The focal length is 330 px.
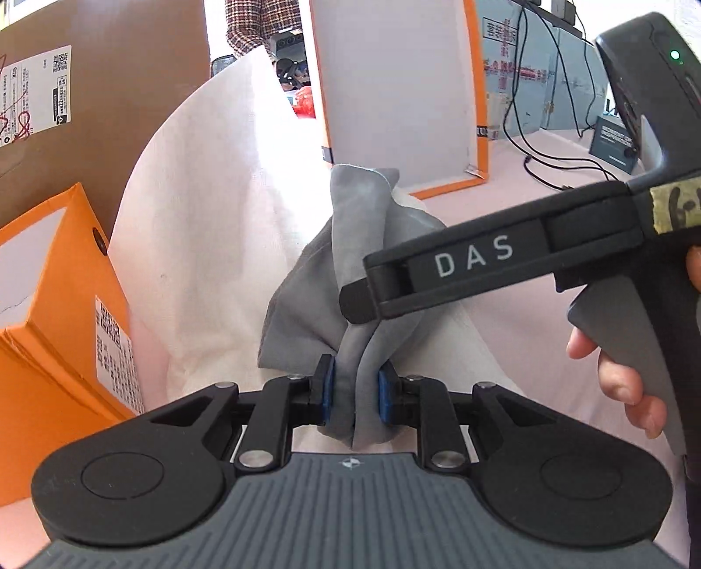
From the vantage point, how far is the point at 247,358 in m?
0.18

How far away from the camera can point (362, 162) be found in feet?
1.12

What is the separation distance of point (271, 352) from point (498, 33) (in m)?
0.58

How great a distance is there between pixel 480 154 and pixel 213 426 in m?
0.42

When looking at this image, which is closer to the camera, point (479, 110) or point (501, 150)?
point (479, 110)

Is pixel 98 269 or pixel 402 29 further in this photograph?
pixel 402 29

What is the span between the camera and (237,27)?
0.74 meters

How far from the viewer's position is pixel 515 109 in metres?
0.53

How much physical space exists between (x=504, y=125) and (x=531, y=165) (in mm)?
136

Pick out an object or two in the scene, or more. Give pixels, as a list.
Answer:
- grey cloth [356,244]

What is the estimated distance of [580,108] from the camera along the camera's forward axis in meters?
0.64

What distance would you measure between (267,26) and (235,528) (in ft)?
3.85

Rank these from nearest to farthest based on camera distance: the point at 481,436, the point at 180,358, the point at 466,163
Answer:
the point at 481,436 → the point at 180,358 → the point at 466,163

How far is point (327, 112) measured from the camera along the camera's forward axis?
0.962 feet

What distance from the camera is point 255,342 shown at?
181 millimetres

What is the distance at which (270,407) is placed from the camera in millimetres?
82

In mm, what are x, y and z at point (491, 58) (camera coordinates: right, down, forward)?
(231, -377, 412)

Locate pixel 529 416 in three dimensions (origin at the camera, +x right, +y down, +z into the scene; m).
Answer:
(0.048, 0.035, 0.074)
